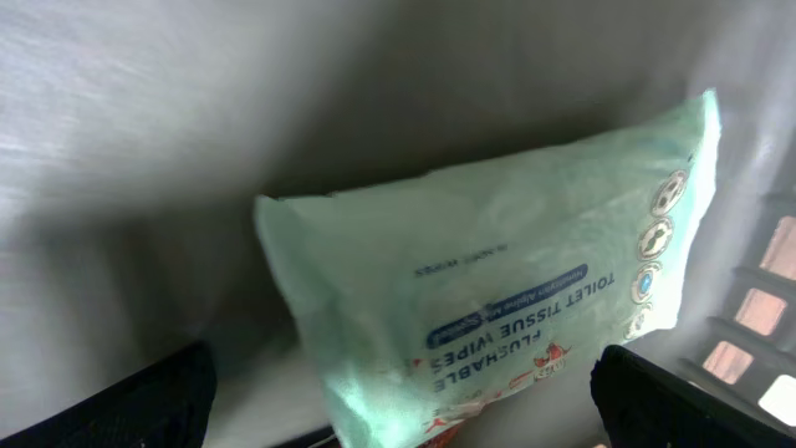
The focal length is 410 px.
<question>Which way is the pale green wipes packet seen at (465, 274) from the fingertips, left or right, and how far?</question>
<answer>right 1.6cm</answer>
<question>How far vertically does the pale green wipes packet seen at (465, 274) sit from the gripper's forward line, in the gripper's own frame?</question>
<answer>up 2.2cm</answer>
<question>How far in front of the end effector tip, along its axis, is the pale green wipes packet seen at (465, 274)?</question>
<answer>around 0.6cm</answer>
